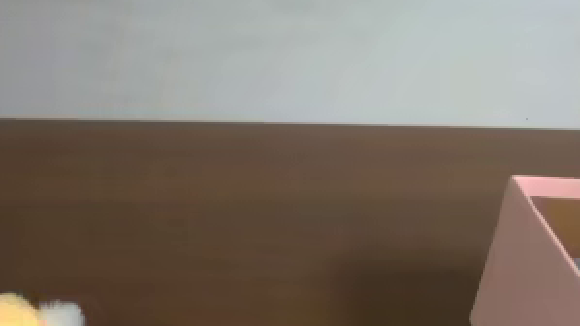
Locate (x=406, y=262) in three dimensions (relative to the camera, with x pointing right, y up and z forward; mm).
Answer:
(82, -71, 437)

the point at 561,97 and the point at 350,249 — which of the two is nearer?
the point at 350,249

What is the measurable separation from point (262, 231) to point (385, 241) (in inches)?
3.56

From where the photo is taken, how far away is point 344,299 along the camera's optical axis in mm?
397

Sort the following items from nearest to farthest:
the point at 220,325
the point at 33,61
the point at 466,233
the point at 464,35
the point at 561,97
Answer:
the point at 220,325 < the point at 466,233 < the point at 33,61 < the point at 464,35 < the point at 561,97

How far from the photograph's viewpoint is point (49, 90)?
0.600 metres

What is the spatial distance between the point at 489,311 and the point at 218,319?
0.160 m

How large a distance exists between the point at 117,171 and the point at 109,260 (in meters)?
0.127

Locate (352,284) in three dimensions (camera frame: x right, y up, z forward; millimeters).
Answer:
(42, -80, 412)

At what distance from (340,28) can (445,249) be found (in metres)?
0.253

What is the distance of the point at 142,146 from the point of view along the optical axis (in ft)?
1.882

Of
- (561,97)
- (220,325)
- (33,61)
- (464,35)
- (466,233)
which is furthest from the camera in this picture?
(561,97)

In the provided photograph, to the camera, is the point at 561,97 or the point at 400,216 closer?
the point at 400,216

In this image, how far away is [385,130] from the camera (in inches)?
25.44

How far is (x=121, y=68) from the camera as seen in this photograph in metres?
0.600

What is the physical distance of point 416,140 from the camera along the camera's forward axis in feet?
2.057

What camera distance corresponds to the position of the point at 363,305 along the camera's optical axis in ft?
1.287

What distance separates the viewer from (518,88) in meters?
0.657

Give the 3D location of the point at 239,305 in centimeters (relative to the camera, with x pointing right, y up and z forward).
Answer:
(-3.1, -8.8, 38.5)

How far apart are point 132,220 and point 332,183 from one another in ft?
0.550

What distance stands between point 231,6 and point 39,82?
189 mm

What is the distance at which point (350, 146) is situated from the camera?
0.606m

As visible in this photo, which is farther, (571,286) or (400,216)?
(400,216)
